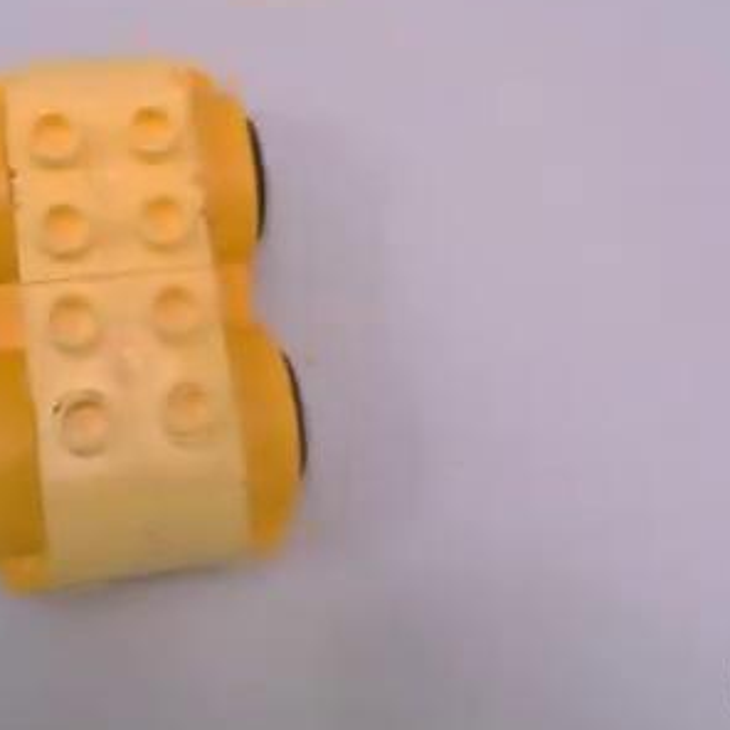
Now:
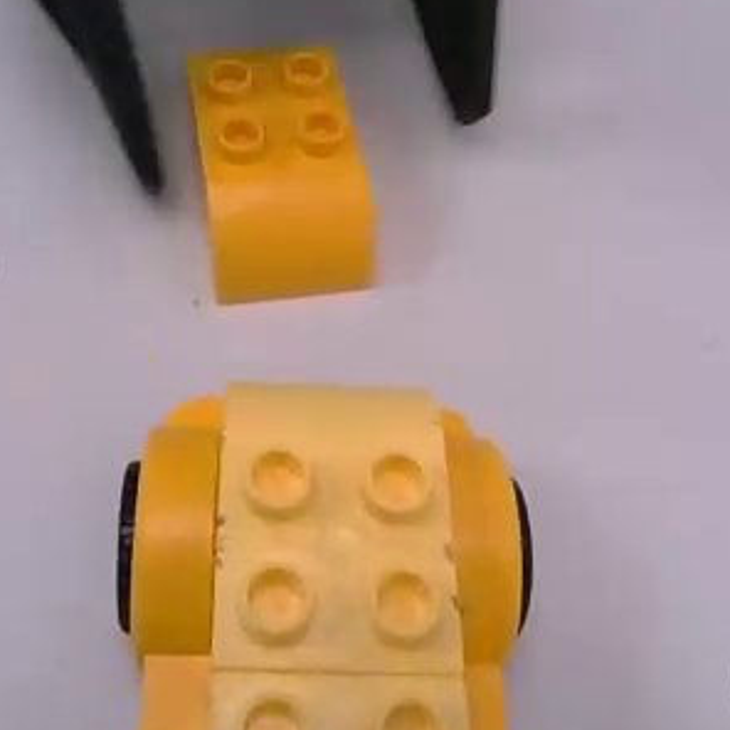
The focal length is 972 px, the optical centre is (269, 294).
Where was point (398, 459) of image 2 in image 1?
[150, 112]
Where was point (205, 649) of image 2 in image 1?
[15, 274]
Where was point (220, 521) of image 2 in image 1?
[13, 174]
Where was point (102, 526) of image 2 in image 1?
out of view
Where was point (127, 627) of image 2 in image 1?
out of view
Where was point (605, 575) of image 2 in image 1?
[330, 194]
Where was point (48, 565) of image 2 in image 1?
out of view
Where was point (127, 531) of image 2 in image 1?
out of view
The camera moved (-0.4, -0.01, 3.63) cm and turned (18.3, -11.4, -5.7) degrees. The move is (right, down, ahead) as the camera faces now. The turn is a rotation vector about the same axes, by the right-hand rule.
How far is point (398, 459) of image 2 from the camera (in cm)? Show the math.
Match in image 1: (150, 112)
Lens distortion: small
With the camera's turn undone = (150, 112) rotated by (-18.3, 11.4, 5.7) degrees = (349, 425)
Disparity in x = 349 - 398 = -49 px
Pixels from centre = 349 - 269 = 80 px
Depth = (focal length * move right - pixels from centre * move ahead) / disparity = (972 * (-0.4) - 80 * 3.63) / (-49) = (-388.8 - 290.4) / (-49) = -679.2 / (-49) = 13.9 cm
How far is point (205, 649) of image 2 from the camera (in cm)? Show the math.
Match in image 1: (15, 274)
Lens distortion: small
With the camera's turn undone = (15, 274) rotated by (-18.3, 11.4, 5.7) degrees = (196, 573)
Disparity in y = 573 - 649 = -76 px
Pixels from centre = 573 - 294 = 279 px
Depth = (focal length * move down - pixels from centre * move ahead) / disparity = (972 * (-0.01) - 279 * 3.63) / (-76) = (-9.72 - 1012.77) / (-76) = -1022.49 / (-76) = 13.5 cm
